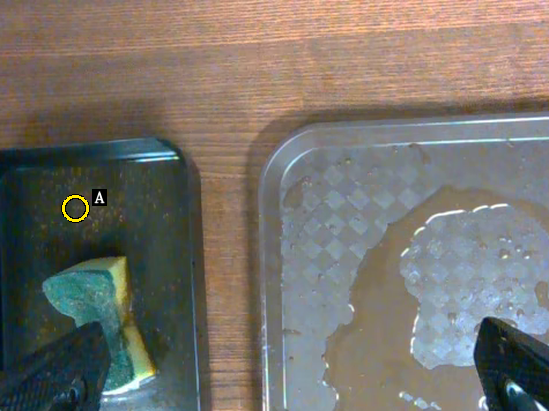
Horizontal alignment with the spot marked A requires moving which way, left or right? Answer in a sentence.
I'd say left.

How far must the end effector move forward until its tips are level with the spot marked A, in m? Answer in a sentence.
I'd say 0.198 metres.

